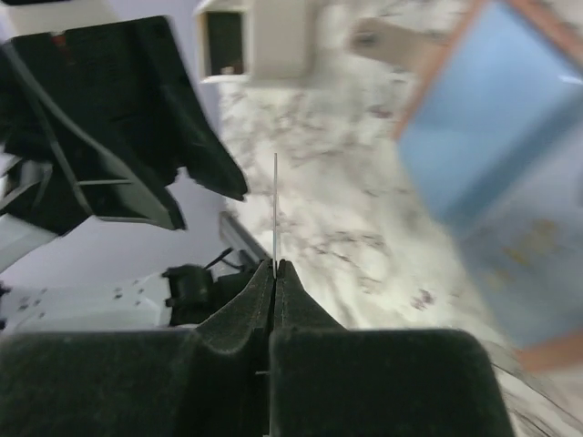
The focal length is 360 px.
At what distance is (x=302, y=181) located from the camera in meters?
0.390

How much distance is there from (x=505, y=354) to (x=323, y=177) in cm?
21.0

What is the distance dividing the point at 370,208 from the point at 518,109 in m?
0.140

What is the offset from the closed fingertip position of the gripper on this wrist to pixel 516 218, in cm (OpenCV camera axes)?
(10.4, -2.0, 0.7)

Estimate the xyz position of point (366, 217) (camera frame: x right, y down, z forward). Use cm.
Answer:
(5.8, -0.3, 28.5)

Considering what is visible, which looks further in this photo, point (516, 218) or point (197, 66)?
point (197, 66)

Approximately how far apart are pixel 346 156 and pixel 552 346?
19.7 cm

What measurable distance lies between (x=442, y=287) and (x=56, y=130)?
0.238 m

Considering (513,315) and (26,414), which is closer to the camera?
(26,414)

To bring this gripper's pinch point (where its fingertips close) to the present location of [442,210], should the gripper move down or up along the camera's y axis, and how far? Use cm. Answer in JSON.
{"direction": "up", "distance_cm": 2.5}

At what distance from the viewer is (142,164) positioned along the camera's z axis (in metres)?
0.176

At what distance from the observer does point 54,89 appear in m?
0.176

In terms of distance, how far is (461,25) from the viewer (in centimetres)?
18.2

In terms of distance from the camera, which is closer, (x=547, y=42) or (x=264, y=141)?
(x=547, y=42)

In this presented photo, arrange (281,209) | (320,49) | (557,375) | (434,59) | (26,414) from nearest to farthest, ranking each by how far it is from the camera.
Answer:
(26,414)
(557,375)
(434,59)
(320,49)
(281,209)

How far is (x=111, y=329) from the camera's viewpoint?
18.86 inches

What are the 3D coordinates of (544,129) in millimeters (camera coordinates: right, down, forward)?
(100, -36, 140)

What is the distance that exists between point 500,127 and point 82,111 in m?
0.201

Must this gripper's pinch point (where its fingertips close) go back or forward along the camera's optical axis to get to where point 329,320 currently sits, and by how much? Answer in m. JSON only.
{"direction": "back", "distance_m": 0.067}

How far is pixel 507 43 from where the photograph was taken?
5.91 inches

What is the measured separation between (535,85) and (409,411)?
0.522 feet

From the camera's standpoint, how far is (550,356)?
0.505ft

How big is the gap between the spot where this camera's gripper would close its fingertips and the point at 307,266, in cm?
26.0

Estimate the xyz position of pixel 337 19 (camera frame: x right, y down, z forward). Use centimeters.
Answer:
(3.5, -16.3, 28.6)

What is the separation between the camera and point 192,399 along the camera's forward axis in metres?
0.038

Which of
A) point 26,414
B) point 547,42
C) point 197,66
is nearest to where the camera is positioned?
point 26,414

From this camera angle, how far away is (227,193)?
0.199 meters
